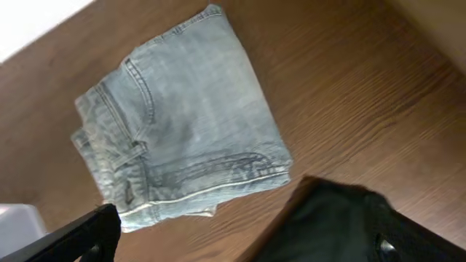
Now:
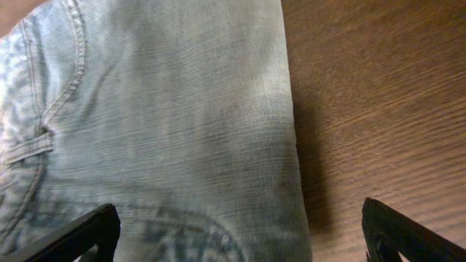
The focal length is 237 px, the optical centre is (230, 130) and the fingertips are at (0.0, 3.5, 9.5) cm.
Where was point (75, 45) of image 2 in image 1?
[141, 94]
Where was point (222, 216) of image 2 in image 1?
[254, 149]
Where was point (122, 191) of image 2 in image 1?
[199, 157]
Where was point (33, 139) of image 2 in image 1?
[129, 150]
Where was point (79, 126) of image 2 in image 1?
[163, 134]
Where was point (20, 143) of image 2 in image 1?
[120, 154]
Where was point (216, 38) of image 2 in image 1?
[226, 79]
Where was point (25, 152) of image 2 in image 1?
[127, 158]
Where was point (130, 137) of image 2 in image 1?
[197, 132]
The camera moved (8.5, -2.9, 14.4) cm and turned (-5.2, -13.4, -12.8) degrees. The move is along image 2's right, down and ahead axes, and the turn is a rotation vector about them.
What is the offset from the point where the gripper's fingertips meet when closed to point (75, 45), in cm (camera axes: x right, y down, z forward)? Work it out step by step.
Match in image 1: (141, 94)
Lens distortion: small
Without the rotation = (141, 94) rotated by (5.2, 13.4, 12.8) degrees = (211, 62)
Shift in x = 211 - 75 = 136 px
Pixels from centre = 211 - 230 = -19 px
Depth = (focal length * move right - pixels from centre * move ahead) / shift = (237 * 8.5 - (-19) * 14.4) / 136 = (2014.5 - (-273.6)) / 136 = 2288.1 / 136 = 16.8 cm
Right of the camera ≈ -11.2 cm
Down from the camera ≈ -6.1 cm
Offset = (right, down, depth) - fingertips = (-11.2, -6.1, 16.8) - (0.0, 3.5, 9.5) = (-11.2, -9.6, 7.3) cm
Between the fingers? no
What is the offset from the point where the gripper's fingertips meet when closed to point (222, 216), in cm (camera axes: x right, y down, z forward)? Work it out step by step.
Match in image 1: (254, 149)
Lens distortion: small
Without the rotation = (254, 149) rotated by (5.2, 13.4, 12.8) degrees = (309, 139)
Shift in x = 309 - 222 = 87 px
Pixels from centre = 309 - 230 = 79 px
Depth = (focal length * move right - pixels from centre * move ahead) / shift = (237 * 8.5 - 79 * 14.4) / 87 = (2014.5 - 1137.6) / 87 = 876.9 / 87 = 10.1 cm
Right of the camera = (x - centre x) * depth / focal length = (222 - 230) * 10.1 / 237 = -0.3 cm
Down from the camera = (y - centre y) * depth / focal length = (216 - 130) * 10.1 / 237 = 3.7 cm
Offset = (right, down, depth) - fingertips = (-0.3, 3.7, 10.1) - (0.0, 3.5, 9.5) = (-0.3, 0.2, 0.6) cm
Between the fingers? yes
